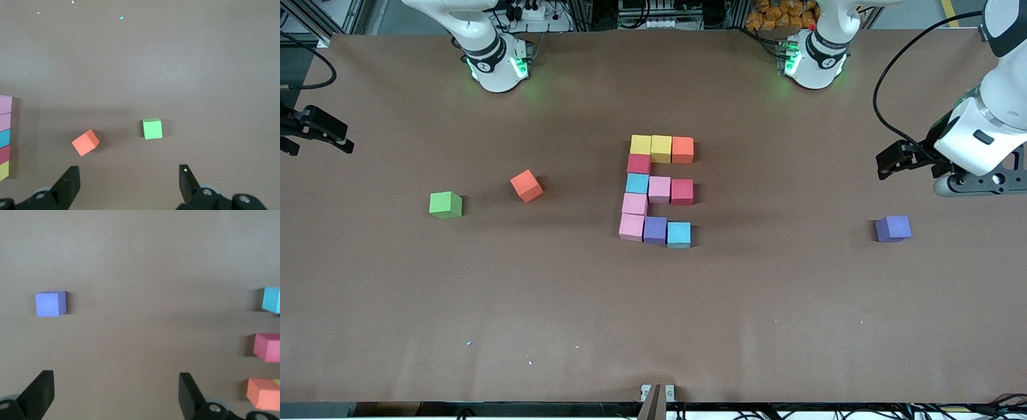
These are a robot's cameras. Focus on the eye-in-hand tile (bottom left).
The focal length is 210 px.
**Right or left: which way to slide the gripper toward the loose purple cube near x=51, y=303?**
Relative to my fingers, the loose purple cube near x=51, y=303 is on my left.

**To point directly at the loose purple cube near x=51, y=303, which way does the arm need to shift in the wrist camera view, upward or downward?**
Pointing the TCP at the loose purple cube near x=51, y=303 means moving it in the image up.

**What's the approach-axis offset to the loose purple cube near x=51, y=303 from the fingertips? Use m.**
Looking down the gripper's axis, the fingertips are behind the loose purple cube near x=51, y=303 by 0.380 m.

